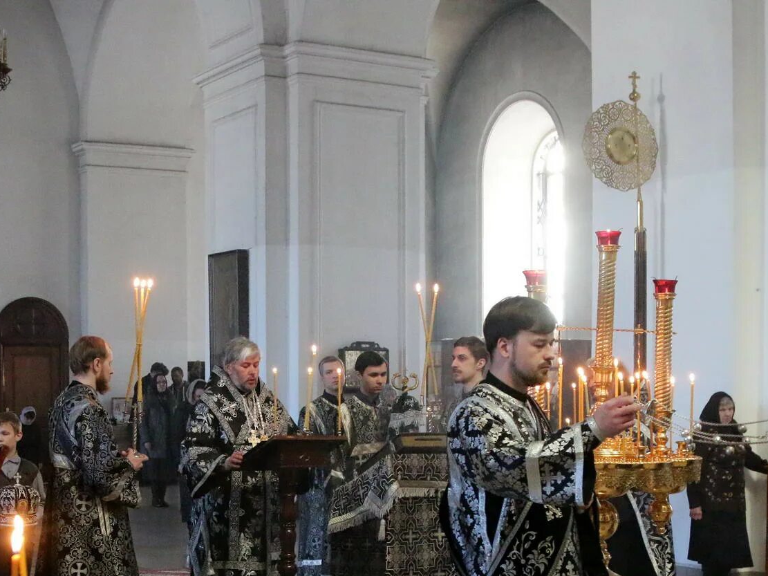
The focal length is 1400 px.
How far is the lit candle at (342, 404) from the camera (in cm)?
709.0
